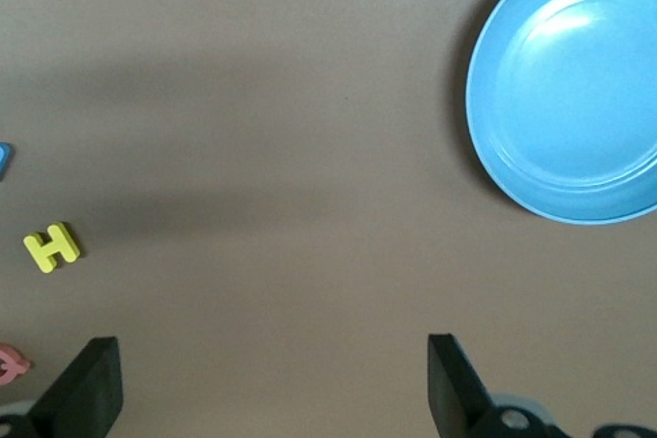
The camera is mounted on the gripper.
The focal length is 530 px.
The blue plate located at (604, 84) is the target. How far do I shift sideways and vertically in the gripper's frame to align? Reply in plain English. To center the blue plate located at (604, 84) on the tool axis, the gripper moves 23 cm to the right and 8 cm up.
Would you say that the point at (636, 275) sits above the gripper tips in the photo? Yes.
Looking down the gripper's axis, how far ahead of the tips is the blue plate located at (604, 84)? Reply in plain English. Projected onto the approach axis, the distance from the fingertips to the blue plate located at (604, 84) comes to 22 cm.
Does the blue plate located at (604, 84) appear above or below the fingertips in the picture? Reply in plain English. The blue plate located at (604, 84) appears above the fingertips in the picture.
